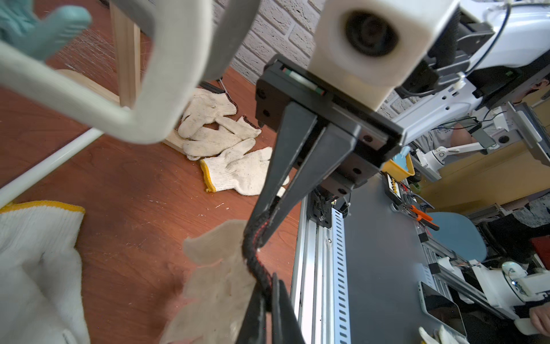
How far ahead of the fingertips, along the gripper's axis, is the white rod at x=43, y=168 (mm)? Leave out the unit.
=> 152
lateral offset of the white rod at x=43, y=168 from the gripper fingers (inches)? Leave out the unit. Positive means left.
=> +10.9
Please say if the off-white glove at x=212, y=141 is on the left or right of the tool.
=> left
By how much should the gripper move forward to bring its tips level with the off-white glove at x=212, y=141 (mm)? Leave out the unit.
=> 326
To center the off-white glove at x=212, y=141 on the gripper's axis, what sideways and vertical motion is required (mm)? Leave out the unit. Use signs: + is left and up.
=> (+120, -30)
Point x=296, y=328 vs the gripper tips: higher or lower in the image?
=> lower
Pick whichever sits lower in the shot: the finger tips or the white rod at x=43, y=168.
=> the finger tips
